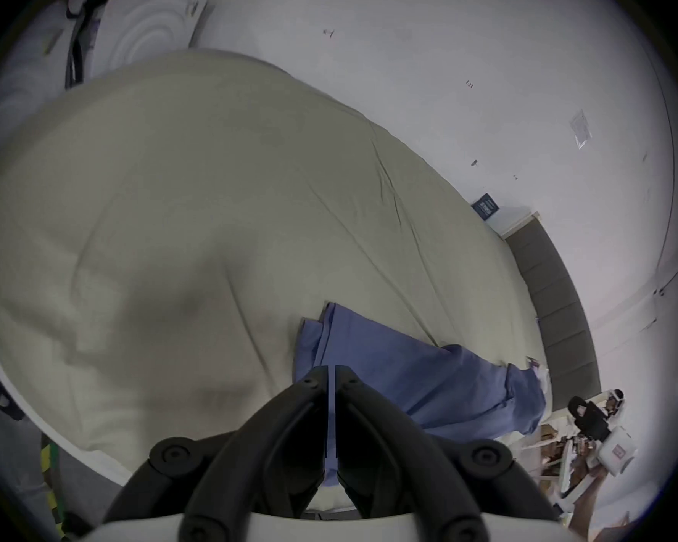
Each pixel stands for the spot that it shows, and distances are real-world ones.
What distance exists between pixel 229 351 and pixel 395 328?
184 mm

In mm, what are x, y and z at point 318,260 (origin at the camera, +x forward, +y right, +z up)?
(236, -23, 12)

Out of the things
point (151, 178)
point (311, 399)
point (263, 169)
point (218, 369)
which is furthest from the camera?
point (263, 169)

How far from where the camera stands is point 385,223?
34.8cm

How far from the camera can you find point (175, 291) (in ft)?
0.468

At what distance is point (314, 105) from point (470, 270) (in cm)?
62.3

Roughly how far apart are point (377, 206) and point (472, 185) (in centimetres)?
106.7

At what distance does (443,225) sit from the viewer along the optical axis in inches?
20.35

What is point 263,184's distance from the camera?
9.66 inches

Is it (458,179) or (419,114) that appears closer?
(419,114)

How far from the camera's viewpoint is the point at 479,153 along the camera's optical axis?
2.942 feet

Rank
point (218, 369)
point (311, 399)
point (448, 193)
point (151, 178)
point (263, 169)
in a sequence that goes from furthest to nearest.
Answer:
1. point (448, 193)
2. point (263, 169)
3. point (151, 178)
4. point (218, 369)
5. point (311, 399)

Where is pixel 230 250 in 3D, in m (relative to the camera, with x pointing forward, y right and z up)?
(0.186, -0.101, 0.019)

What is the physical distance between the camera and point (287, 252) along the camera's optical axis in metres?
0.219

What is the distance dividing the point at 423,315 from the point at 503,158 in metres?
1.205

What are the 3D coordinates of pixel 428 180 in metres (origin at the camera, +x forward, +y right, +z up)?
(0.686, 0.318, 0.318)

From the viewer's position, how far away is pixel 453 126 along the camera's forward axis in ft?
2.700

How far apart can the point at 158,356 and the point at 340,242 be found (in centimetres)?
22.5

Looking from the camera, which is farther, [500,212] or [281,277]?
[500,212]

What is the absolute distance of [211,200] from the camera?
0.197 metres

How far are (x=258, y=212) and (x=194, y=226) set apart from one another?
73mm

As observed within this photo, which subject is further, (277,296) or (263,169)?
(263,169)

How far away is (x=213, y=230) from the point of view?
18.4 cm
